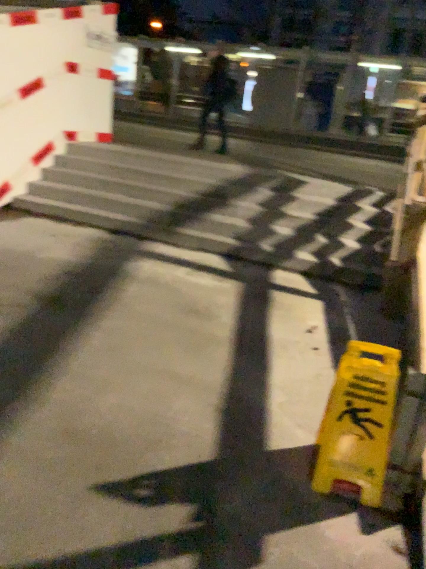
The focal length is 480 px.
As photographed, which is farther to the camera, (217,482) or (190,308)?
(190,308)

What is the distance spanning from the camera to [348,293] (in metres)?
4.61

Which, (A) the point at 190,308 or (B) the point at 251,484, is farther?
(A) the point at 190,308

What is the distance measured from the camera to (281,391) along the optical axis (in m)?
2.75

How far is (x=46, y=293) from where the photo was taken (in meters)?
3.69

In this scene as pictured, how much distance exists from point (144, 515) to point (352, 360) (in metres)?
1.04

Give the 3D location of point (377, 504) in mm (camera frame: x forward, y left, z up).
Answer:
(1955, -676, -926)

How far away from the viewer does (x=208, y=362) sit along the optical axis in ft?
9.78

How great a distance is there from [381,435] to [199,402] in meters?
0.94

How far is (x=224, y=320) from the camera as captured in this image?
3664 millimetres

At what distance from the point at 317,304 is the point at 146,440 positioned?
246cm

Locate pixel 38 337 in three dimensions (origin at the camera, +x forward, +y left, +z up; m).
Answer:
(2.96, 1.08, -0.37)

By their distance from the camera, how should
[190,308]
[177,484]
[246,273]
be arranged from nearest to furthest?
[177,484] → [190,308] → [246,273]

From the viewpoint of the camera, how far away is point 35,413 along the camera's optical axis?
225 centimetres

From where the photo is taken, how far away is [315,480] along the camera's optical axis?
198cm

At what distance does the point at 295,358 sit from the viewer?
3184mm

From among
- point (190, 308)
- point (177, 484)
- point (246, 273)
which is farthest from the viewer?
point (246, 273)

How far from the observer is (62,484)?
6.09 feet

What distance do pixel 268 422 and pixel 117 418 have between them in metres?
0.76

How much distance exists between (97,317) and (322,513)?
6.72ft

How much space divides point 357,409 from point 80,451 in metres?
1.19

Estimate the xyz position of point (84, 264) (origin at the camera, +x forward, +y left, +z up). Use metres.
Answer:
(4.50, 1.21, 0.13)
